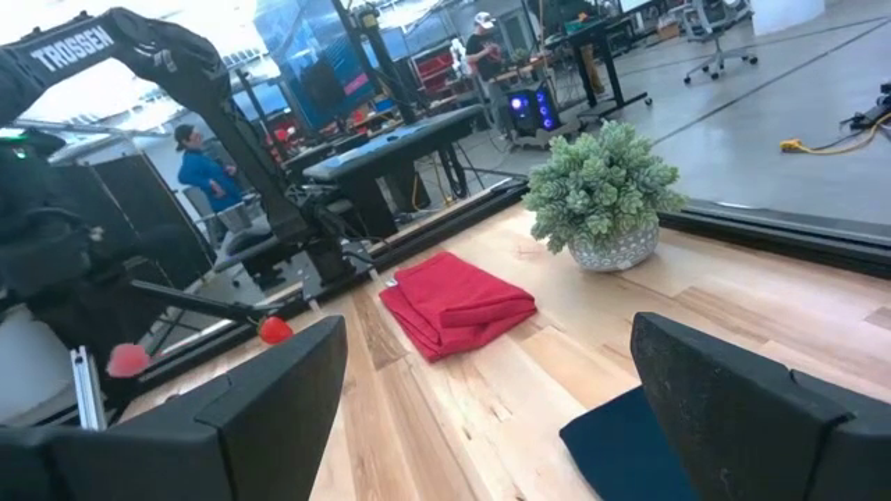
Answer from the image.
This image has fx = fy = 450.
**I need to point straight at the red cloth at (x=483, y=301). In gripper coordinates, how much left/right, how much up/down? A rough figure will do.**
right by 0.03 m / down by 0.16 m

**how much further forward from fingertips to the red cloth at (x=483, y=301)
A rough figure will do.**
0.33 m

